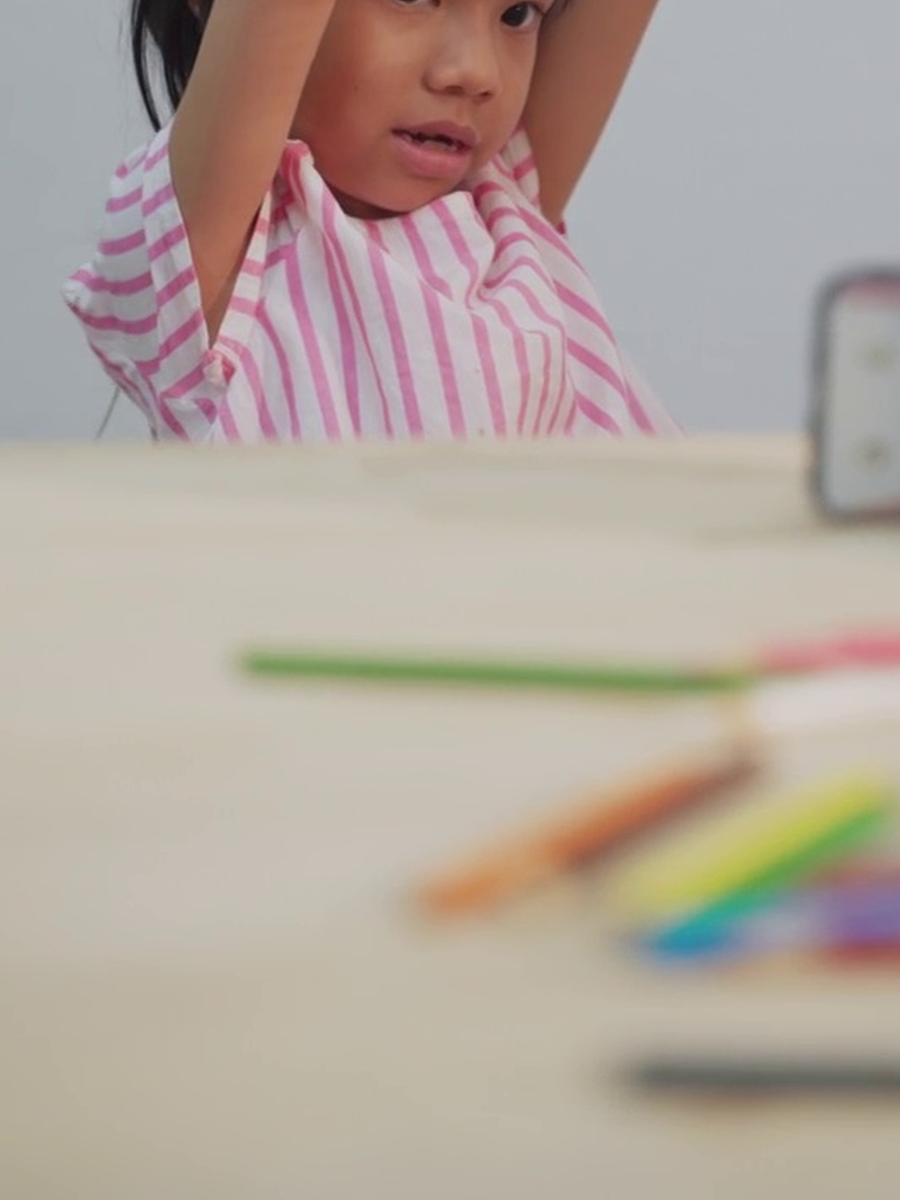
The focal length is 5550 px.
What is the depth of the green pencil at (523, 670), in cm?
107.6
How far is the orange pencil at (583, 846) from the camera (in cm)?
81.4
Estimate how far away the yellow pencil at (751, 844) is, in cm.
78.9
